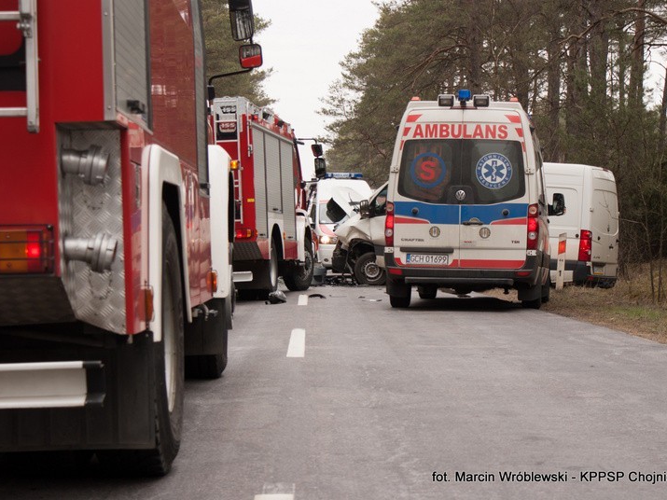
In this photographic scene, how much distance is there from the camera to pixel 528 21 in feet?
125

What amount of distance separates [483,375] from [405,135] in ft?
25.6

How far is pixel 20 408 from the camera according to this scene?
4.39 meters

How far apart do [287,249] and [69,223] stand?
16460 millimetres

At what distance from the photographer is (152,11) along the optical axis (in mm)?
5403

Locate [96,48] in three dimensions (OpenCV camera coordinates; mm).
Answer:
(-904, -767, 4184)

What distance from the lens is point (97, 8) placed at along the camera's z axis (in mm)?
4184

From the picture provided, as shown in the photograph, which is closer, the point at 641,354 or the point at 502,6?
the point at 641,354

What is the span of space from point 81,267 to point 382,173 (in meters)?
63.7

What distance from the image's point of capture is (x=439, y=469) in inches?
223

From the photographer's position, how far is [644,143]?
2127 cm

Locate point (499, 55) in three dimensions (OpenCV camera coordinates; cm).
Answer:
(577, -676, 3824)

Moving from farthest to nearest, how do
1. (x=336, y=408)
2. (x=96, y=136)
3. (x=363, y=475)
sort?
(x=336, y=408)
(x=363, y=475)
(x=96, y=136)

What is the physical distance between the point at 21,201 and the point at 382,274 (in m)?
20.5

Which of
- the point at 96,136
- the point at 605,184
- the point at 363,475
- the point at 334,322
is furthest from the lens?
the point at 605,184

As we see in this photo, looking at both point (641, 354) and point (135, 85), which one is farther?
point (641, 354)

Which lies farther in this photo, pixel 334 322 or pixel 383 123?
pixel 383 123

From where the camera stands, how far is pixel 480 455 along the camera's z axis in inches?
235

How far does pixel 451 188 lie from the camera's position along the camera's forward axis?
1637 centimetres

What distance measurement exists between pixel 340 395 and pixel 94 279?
399 cm

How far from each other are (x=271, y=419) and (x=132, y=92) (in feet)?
10.0

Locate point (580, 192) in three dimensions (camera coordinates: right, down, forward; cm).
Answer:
(472, -110, 2102)

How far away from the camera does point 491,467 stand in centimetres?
569
